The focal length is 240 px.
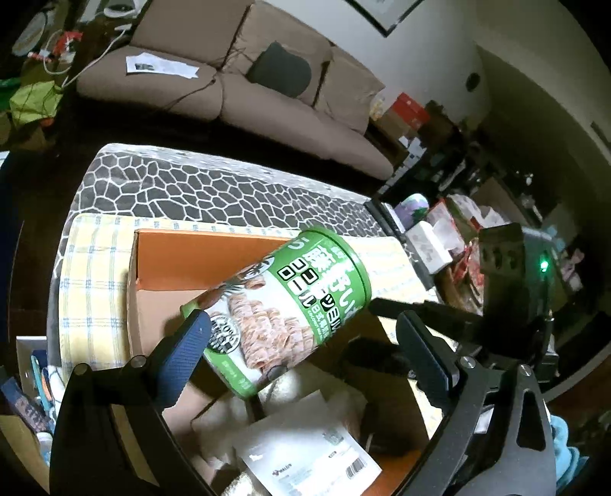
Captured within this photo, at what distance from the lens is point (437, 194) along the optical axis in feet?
9.543

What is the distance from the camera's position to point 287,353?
0.129m

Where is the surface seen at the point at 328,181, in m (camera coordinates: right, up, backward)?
(0.142, 0.367, -1.308)

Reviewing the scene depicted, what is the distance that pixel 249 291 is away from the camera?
0.135 metres

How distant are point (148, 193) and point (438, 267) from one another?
0.760 metres

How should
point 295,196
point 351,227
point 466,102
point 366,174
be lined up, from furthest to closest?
1. point 466,102
2. point 366,174
3. point 351,227
4. point 295,196

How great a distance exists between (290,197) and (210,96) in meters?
0.576

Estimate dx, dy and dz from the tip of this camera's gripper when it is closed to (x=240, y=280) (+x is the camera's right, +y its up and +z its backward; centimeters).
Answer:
(-3.9, 1.3, -1.0)

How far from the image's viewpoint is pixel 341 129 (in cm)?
135.5

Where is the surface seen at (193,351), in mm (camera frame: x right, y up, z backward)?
(-48, -46, -88)

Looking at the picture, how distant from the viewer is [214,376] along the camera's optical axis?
0.200 m

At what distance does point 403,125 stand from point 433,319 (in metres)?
2.262

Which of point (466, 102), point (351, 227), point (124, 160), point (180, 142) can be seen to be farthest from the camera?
point (466, 102)

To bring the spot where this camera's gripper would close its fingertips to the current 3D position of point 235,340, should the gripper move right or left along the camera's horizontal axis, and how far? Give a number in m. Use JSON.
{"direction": "left", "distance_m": 0.038}

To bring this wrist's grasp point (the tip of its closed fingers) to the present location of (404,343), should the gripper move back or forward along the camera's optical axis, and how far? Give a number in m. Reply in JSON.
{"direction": "back", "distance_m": 0.033}

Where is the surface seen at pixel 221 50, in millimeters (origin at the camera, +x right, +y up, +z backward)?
(-426, 1015, -856)

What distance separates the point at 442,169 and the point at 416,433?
3.383 metres

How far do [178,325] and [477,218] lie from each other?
1.839 m

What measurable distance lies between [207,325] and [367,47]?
7.007ft

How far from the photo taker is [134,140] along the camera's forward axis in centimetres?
64.0

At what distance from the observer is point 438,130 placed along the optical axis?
2.054 metres

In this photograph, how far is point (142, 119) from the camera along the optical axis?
1.955ft

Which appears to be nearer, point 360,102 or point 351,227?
point 351,227

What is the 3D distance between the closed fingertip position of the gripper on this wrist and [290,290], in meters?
0.014

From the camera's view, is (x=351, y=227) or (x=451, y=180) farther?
(x=451, y=180)

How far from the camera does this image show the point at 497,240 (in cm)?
13.9

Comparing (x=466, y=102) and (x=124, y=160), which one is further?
(x=466, y=102)
